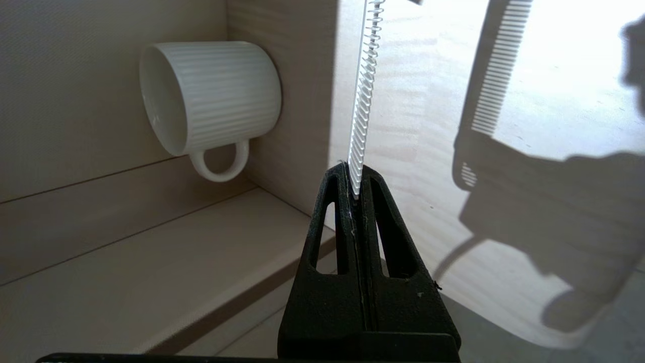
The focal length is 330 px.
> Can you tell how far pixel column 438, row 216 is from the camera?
Pixel column 438, row 216 sits about 9.1 inches away.
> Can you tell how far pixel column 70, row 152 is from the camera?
Pixel column 70, row 152 sits about 10.9 inches away.
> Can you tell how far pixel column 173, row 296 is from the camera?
Pixel column 173, row 296 sits about 9.3 inches away.
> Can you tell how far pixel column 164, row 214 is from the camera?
Pixel column 164, row 214 sits about 12.6 inches away.
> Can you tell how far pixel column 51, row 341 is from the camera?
Pixel column 51, row 341 sits about 7.9 inches away.
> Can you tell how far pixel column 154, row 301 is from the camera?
Pixel column 154, row 301 sits about 9.1 inches away.
